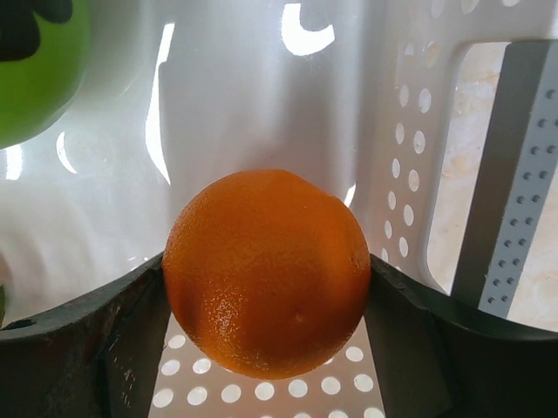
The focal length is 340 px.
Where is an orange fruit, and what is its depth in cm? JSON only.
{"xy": [266, 259], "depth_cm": 10.0}
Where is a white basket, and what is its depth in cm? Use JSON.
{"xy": [330, 104], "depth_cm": 15.2}
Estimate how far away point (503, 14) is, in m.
0.082
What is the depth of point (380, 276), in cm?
12.0
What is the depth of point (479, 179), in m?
0.094
